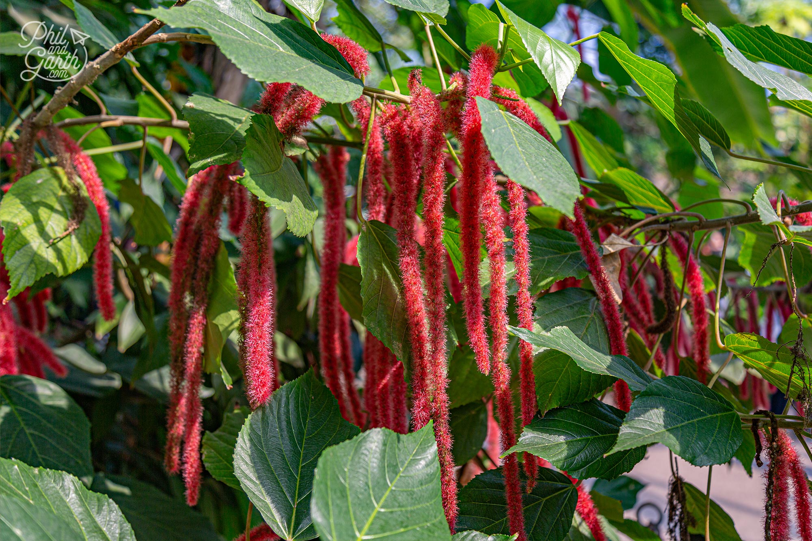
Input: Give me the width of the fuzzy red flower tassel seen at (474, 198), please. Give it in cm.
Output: 1.9 cm
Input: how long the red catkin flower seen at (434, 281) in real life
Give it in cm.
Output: 39.3 cm
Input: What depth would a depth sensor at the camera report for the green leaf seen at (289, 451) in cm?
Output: 70.2 cm
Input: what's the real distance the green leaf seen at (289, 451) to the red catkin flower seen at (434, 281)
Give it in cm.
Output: 21.8 cm
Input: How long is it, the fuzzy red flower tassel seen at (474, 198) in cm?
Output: 27.3 cm
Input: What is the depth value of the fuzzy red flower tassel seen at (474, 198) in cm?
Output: 63.2 cm
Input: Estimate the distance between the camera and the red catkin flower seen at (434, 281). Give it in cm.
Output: 64.5 cm
